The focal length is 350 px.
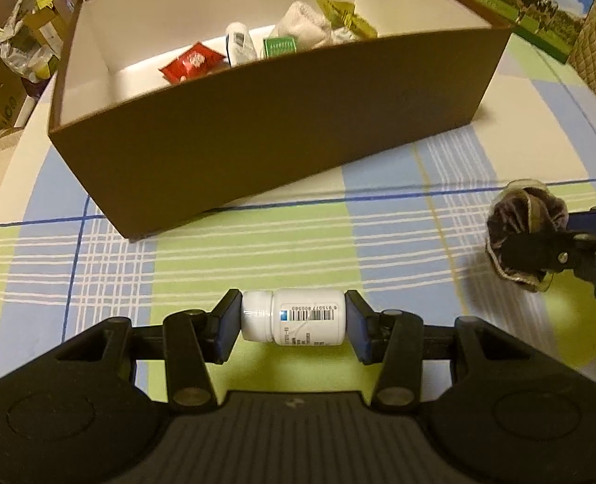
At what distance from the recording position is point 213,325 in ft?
0.362

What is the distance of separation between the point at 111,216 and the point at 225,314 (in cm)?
14.0

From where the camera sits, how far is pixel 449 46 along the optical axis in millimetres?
199

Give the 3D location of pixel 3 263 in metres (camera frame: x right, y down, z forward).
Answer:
(-0.261, 0.026, 0.227)

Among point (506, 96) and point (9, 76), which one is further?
point (9, 76)

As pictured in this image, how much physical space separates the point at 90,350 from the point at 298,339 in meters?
0.087

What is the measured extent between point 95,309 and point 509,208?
273 millimetres

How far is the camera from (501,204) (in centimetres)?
16.6

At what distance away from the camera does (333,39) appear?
0.312 m

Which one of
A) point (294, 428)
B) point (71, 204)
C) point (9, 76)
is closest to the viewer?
point (294, 428)

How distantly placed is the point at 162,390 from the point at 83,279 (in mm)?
106

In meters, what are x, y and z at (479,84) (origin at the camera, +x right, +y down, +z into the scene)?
(0.161, -0.135, 0.253)

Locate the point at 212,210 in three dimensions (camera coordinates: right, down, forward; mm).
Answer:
(-65, -24, 259)

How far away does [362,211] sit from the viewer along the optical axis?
0.260m

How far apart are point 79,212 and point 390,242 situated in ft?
0.834

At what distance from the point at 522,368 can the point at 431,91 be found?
0.232 m

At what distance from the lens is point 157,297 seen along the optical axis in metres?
0.226

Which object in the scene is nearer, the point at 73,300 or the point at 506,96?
the point at 73,300

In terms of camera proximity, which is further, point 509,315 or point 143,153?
point 509,315

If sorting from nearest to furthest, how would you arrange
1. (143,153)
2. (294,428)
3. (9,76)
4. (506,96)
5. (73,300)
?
(294,428) < (143,153) < (73,300) < (506,96) < (9,76)

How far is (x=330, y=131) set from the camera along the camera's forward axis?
0.233 m

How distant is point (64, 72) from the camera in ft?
0.576

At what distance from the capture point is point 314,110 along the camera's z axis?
0.207 metres
